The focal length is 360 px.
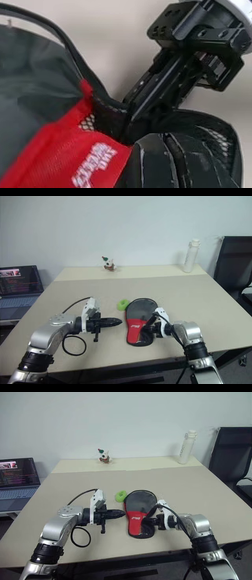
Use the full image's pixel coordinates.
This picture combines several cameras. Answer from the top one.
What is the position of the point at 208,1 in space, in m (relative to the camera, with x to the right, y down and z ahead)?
(0.050, -0.057, 0.222)

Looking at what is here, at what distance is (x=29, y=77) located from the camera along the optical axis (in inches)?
10.42

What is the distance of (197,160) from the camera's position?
0.075 metres

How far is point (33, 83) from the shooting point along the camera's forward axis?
0.260 meters

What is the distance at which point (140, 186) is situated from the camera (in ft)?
0.220

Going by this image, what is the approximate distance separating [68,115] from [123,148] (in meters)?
0.045

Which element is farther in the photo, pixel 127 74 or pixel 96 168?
pixel 127 74

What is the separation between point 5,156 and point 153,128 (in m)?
0.094

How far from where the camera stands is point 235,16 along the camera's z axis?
22.3 cm

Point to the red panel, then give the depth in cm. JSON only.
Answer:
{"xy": [61, 177], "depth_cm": 20.2}

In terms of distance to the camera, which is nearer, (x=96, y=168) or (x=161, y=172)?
(x=161, y=172)

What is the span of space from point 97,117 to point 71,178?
0.056 meters

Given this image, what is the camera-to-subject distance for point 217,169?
2.90 inches

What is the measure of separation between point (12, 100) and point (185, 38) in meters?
0.121

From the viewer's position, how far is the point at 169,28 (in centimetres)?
23.1

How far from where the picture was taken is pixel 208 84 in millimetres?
240

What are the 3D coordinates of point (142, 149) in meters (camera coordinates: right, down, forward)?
(0.004, 0.012, 0.080)
